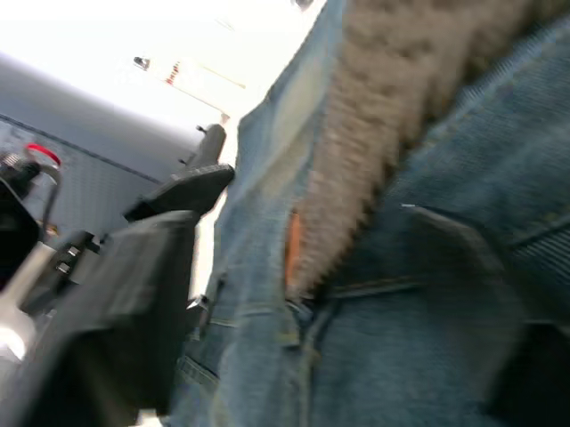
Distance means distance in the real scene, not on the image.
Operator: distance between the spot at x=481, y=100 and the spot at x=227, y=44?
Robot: 714 mm
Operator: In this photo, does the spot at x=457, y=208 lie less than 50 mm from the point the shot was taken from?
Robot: no
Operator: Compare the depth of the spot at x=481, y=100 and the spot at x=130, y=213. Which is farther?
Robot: the spot at x=130, y=213
